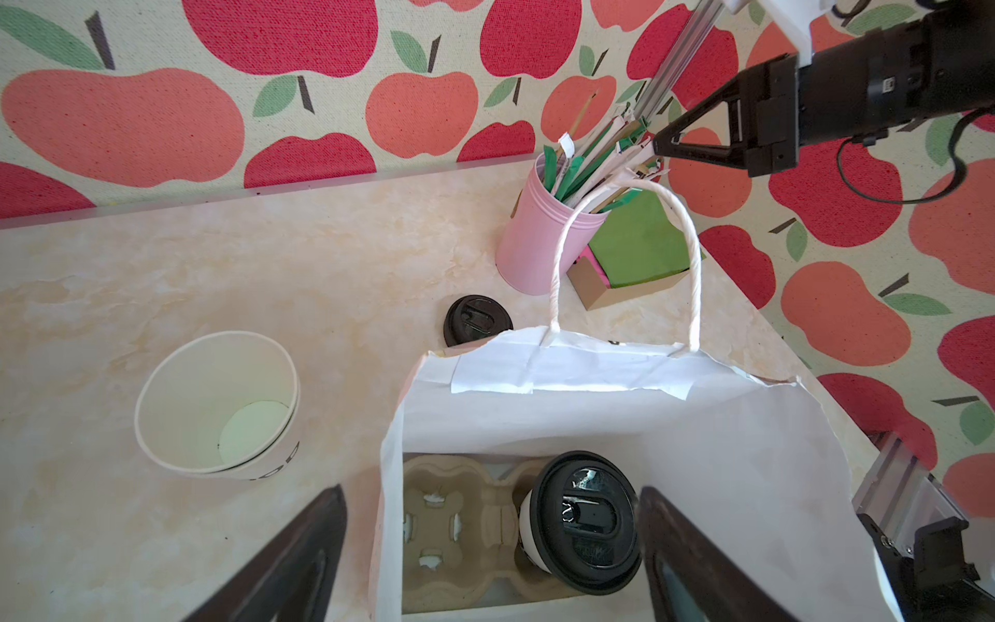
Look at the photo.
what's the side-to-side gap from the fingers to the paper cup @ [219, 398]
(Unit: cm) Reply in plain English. The lateral move that lines the hand up with the paper cup @ [219, 398] is 22.4 centimeters left.
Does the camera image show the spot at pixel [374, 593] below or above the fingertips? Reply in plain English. The spot at pixel [374, 593] appears below the fingertips in the camera image.
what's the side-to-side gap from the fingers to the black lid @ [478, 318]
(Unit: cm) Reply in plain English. The lateral move that lines the hand up with the black lid @ [478, 318] is 1.5 centimeters left.
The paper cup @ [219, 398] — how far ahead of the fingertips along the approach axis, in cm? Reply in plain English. Depth-wise, along the approach, the paper cup @ [219, 398] lies in front of the fingers by 16.2 centimeters.
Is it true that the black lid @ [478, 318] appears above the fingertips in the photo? Yes.
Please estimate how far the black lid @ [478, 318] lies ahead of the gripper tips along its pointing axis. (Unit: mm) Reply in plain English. Looking down the gripper's axis, the fingertips are behind the black lid @ [478, 318] by 321 millimeters.
